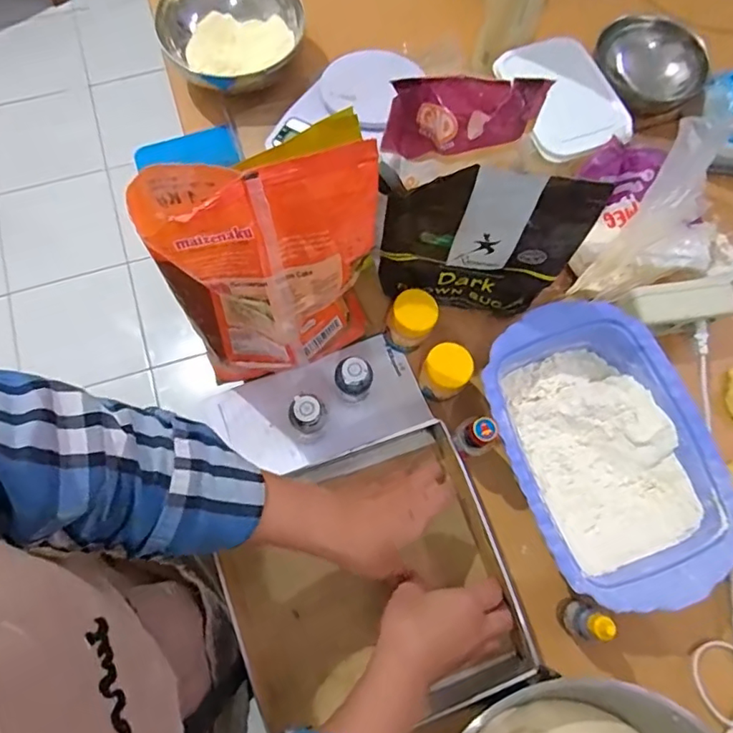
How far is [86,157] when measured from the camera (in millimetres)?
1528

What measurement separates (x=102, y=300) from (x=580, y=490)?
1325 mm

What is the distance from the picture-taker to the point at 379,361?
575 mm

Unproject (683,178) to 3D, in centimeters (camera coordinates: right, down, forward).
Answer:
(31.2, -18.5, 54.0)

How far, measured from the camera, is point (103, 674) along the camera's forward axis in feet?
0.786

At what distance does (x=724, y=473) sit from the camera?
492 millimetres

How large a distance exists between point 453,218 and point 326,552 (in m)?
0.288

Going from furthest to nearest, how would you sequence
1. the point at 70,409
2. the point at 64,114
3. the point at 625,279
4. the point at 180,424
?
1. the point at 64,114
2. the point at 625,279
3. the point at 180,424
4. the point at 70,409

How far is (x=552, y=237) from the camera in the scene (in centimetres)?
46.4

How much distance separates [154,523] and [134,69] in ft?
5.469

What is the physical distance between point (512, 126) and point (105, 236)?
5.467ft

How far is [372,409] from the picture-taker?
564mm

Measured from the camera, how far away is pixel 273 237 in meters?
0.371

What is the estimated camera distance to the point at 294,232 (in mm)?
375

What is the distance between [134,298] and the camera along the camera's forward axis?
145.7 cm

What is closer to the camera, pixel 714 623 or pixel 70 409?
pixel 70 409

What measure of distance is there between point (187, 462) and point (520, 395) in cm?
34.1

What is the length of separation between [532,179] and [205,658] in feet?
1.487

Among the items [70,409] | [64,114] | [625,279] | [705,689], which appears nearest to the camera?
[70,409]

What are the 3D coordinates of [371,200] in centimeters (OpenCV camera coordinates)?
(0.4, -11.4, 37.5)

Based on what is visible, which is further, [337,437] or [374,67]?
[374,67]

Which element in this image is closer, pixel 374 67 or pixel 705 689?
pixel 705 689

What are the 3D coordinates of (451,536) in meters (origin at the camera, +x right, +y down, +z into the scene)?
(0.078, 0.157, 0.509)
